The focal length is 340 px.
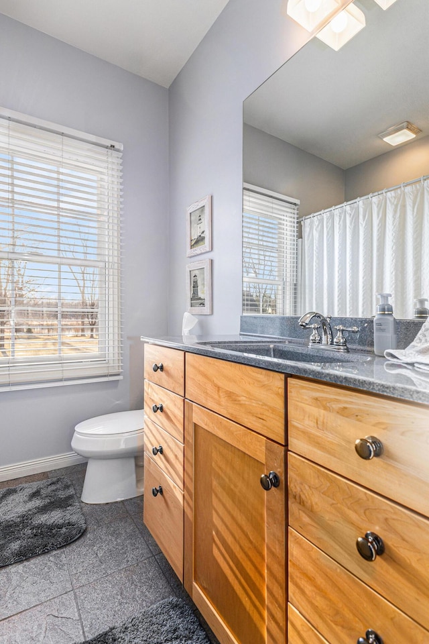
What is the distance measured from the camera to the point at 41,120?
2229 mm

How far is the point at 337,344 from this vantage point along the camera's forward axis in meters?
1.21

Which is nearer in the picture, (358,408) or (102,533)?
(358,408)

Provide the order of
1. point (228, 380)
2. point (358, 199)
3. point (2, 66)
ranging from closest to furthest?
point (228, 380), point (358, 199), point (2, 66)

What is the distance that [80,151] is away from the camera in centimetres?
239

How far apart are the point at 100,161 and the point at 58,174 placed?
321mm

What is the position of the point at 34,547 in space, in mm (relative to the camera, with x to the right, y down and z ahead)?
(-808, 1013, 1528)

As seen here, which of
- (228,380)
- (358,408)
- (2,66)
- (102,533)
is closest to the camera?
(358,408)

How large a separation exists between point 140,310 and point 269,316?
1285 mm

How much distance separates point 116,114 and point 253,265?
1701mm

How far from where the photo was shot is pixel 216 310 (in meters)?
2.17

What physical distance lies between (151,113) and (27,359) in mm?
2081

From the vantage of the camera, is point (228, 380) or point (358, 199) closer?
point (228, 380)

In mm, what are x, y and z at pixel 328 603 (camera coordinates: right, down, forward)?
(217, 537, 650)

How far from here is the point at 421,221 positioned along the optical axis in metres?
1.08

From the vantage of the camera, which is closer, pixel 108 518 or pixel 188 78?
pixel 108 518

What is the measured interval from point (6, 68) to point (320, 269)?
2340 mm

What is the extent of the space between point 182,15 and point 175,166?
0.89m

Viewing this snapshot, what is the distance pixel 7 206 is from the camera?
216cm

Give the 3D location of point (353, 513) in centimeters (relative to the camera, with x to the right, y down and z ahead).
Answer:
(24, 34, 60)

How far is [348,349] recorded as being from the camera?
1222mm

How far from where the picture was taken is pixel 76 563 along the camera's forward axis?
4.77 feet

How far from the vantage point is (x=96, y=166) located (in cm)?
245
